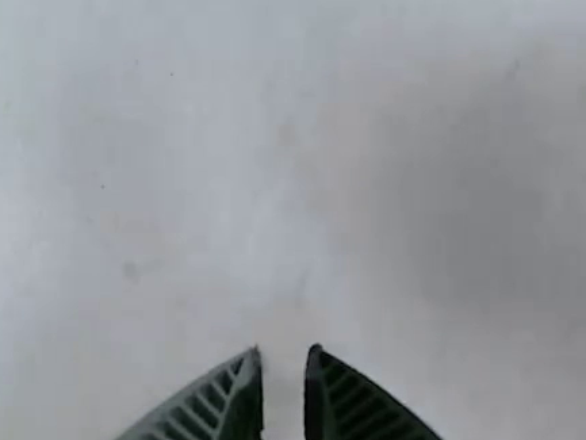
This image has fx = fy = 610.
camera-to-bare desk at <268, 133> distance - 7.0 inches
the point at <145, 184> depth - 7.2 inches
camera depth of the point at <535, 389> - 5.6 inches
